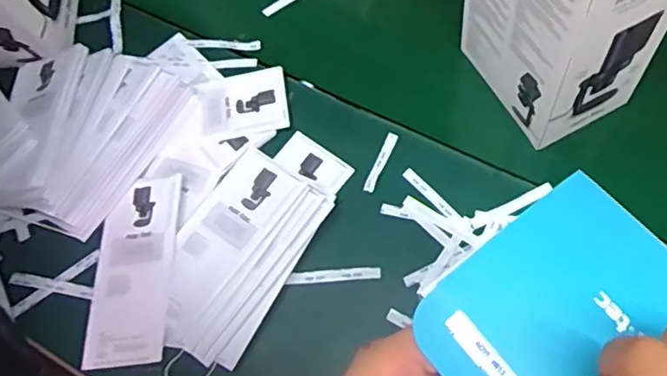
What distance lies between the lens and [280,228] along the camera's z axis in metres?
0.57

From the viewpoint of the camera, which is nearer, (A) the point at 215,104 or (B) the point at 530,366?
(B) the point at 530,366

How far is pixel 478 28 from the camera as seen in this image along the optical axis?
0.58 m

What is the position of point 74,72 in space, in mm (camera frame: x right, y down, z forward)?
(-269, -122, 646)

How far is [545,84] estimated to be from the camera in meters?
0.51

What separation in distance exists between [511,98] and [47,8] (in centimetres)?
49.8

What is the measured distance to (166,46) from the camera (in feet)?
2.26

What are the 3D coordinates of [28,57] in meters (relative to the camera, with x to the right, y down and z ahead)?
(-0.333, -0.144, 0.682)

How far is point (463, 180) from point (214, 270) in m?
0.25

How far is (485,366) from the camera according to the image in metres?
0.26

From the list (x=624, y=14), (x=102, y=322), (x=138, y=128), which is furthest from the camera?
(x=138, y=128)

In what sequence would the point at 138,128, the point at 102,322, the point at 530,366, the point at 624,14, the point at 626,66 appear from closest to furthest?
the point at 530,366 < the point at 624,14 < the point at 626,66 < the point at 102,322 < the point at 138,128

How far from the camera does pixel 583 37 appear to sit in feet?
1.41

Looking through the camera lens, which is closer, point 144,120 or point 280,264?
point 280,264

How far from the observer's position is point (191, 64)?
674 millimetres

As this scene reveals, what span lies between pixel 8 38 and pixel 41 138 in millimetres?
131

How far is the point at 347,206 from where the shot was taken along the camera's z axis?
0.58m

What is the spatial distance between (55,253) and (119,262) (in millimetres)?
66

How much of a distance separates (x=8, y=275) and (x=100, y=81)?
0.683 ft

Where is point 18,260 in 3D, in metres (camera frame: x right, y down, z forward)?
(-0.300, 0.069, 0.606)

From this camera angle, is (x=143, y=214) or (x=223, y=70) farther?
(x=223, y=70)

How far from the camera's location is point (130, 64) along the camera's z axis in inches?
25.90

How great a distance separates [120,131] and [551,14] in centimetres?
42.9
